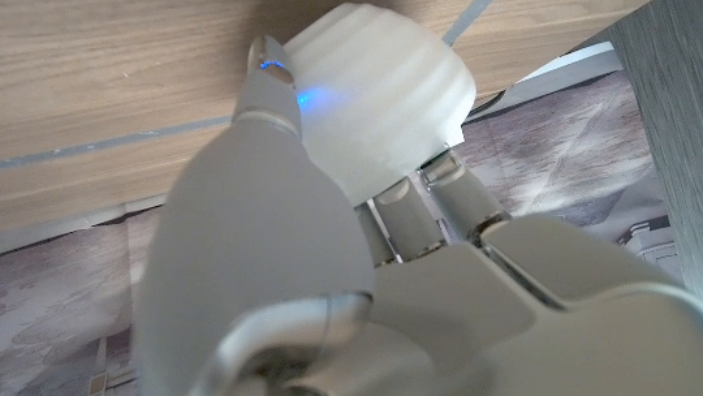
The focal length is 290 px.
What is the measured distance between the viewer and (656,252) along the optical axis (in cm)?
56.7

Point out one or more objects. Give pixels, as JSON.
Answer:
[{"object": "bowl", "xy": [385, 69]}]

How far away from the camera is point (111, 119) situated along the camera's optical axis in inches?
8.08

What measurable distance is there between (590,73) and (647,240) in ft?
0.990

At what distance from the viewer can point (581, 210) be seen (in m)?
0.573

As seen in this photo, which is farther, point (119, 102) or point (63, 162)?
point (63, 162)

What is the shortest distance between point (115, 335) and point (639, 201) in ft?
3.022

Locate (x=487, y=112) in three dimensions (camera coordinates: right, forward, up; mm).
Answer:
(271, 601, 158)

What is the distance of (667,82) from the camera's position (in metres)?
1.225

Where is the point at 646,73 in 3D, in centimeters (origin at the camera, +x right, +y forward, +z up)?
(120.9, 127.7, 47.2)

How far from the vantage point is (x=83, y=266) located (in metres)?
0.432

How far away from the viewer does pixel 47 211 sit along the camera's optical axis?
1.245 ft

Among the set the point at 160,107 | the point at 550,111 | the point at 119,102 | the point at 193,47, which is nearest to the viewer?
the point at 193,47

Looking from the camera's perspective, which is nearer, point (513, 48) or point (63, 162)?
point (63, 162)

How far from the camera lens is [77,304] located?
0.420 metres

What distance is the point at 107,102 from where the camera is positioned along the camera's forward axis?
0.607 ft

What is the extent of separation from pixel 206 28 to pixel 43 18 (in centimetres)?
6.6

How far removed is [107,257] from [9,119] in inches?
13.77
